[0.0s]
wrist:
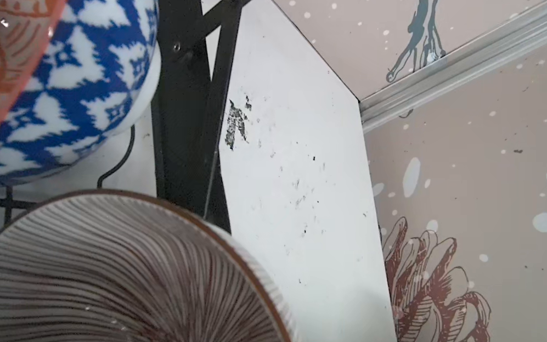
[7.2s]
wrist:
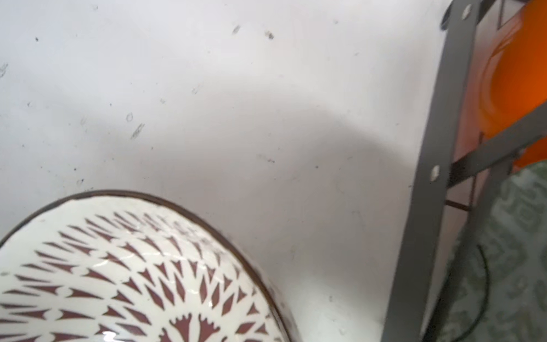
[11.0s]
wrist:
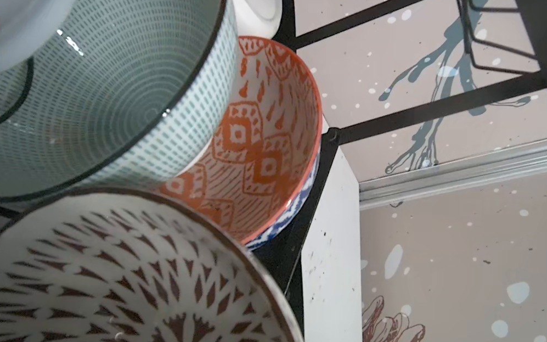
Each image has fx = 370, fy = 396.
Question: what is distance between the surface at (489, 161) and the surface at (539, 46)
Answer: 20.1 in

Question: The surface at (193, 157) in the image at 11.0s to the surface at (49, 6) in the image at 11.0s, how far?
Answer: 2.2 in

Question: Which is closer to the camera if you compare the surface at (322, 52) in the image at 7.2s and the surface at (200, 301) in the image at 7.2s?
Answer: the surface at (200, 301) in the image at 7.2s

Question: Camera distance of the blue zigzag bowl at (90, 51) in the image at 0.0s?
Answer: 4.1 in

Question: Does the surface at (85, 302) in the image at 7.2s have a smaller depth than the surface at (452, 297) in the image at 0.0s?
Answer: yes

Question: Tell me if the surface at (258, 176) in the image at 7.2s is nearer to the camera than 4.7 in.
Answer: no

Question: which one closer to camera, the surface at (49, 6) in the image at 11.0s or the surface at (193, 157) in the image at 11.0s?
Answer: the surface at (49, 6) in the image at 11.0s

